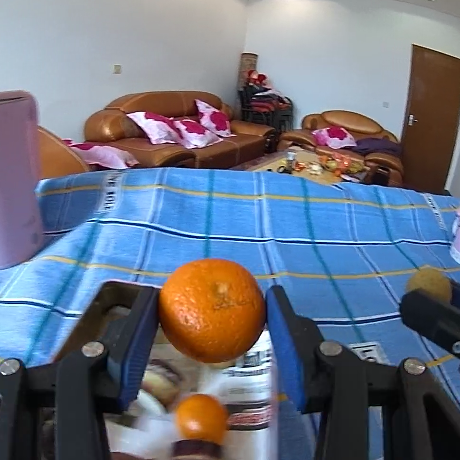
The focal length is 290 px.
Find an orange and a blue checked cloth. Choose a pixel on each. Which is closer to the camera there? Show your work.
Orange: at (211, 301), depth: about 10.5 cm
Blue checked cloth: at (356, 279), depth: about 33.3 cm
Comparison: 10.5 < 33.3
Closer to the camera: orange
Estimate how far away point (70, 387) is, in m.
0.059
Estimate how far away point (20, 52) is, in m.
1.541
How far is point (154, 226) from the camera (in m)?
0.381
